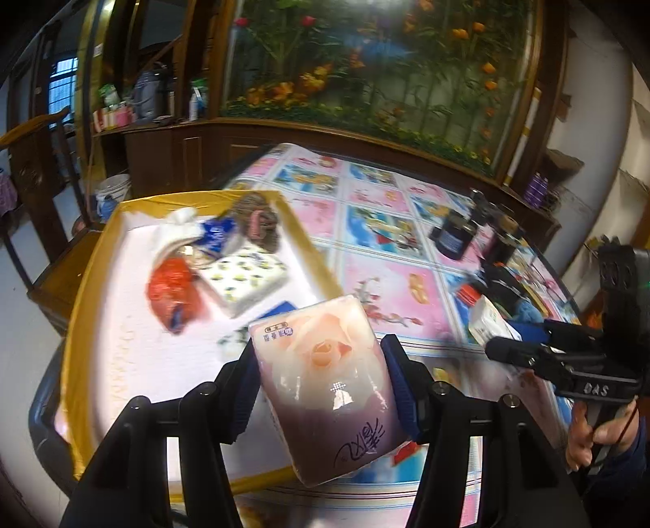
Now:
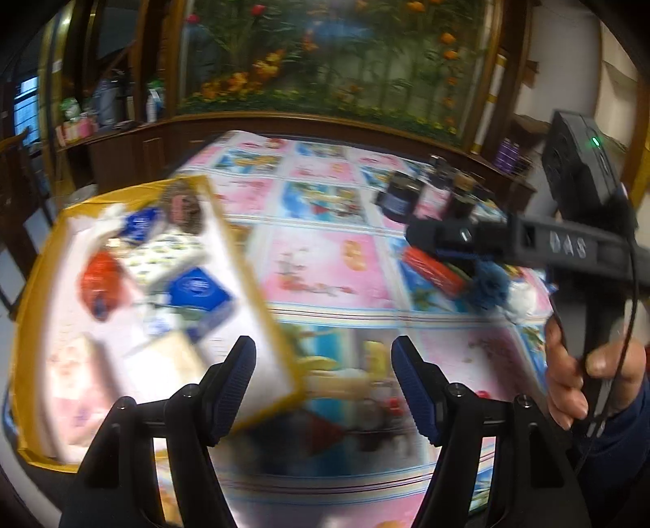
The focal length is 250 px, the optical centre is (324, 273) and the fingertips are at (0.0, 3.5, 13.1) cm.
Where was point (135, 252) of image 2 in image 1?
[215, 264]
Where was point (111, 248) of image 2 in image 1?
[186, 256]
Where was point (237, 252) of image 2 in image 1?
[322, 278]
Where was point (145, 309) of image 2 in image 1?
[227, 326]
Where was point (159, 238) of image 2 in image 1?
[241, 253]
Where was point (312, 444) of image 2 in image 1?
[394, 455]
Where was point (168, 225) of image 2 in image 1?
[242, 238]
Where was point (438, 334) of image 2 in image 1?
[487, 365]
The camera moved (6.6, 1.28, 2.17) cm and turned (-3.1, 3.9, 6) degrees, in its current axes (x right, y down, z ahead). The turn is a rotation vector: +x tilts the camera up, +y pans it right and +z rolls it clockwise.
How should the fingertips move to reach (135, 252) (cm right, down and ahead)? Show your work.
Match in image 1: (215, 264)
Lens distortion: too large to triangulate
Depth by eye ≈ 19.5 cm
Right of the camera ≈ -18.7 cm
Down from the camera ≈ -2.1 cm
Offset = (right, down, depth) - fingertips = (-18.7, -2.1, 19.5) - (0.0, 3.5, 13.1) = (-18.7, -5.6, 6.4) cm
Would the fingertips close on that exact spot? no
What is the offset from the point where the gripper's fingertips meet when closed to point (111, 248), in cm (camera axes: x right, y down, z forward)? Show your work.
Match in image 1: (186, 256)
Lens distortion: too large to triangulate
Depth by eye ≈ 18.6 cm
Right of the camera ≈ -21.9 cm
Down from the camera ≈ -2.6 cm
Offset = (right, down, depth) - fingertips = (-21.9, -2.6, 18.6) - (0.0, 3.5, 13.1) = (-21.9, -6.1, 5.5) cm
Would the fingertips close on that exact spot? no
